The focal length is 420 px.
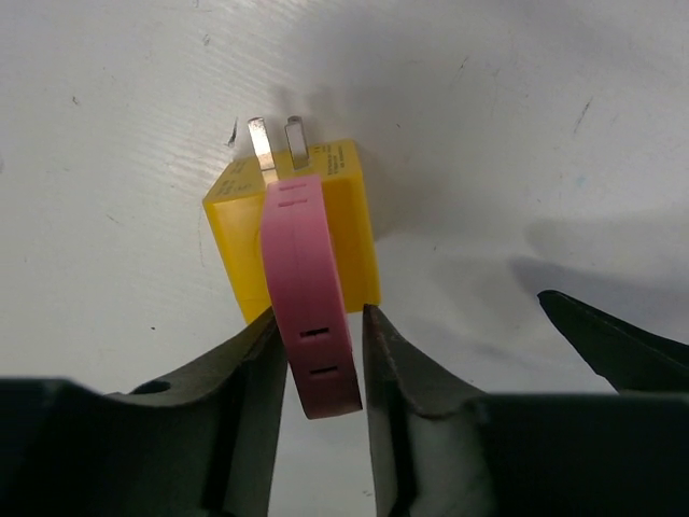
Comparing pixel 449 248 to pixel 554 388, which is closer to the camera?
pixel 449 248

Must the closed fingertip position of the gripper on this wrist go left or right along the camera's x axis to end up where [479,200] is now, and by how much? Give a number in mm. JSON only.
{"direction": "right", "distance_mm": 76}

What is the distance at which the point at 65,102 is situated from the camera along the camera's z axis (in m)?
0.185

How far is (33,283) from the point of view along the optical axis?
226 millimetres

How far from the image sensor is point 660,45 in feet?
0.605

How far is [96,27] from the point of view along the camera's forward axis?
17.2 centimetres

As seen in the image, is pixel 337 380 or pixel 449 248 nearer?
pixel 337 380

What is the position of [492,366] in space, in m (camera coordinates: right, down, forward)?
(0.096, 0.068, 0.269)

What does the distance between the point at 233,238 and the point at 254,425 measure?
77 millimetres

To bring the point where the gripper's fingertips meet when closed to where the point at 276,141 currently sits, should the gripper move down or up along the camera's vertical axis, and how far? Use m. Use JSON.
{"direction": "up", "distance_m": 0.074}

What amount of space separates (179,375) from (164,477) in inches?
1.17

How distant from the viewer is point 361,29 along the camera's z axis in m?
0.177

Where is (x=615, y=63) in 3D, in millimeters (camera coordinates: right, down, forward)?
(122, -89, 187)

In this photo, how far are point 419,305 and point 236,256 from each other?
124 millimetres

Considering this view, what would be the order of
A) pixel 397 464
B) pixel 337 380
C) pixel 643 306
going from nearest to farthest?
1. pixel 397 464
2. pixel 337 380
3. pixel 643 306

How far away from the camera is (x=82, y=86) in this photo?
0.182 metres

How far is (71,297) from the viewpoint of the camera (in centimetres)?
23.1

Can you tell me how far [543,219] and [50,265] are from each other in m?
0.263

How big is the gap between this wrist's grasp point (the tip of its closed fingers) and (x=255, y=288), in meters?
0.032

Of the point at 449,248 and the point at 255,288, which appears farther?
the point at 449,248

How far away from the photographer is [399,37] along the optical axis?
178 mm

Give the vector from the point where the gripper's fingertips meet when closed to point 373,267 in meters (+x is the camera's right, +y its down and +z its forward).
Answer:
(0.018, -0.015, 0.016)

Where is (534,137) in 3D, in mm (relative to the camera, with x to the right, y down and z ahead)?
(92, -60, 201)

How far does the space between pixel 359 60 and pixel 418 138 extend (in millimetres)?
44

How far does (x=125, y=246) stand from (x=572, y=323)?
22.3 cm

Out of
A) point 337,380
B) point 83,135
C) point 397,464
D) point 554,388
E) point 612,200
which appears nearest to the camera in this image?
point 397,464

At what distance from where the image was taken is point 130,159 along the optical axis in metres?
0.198
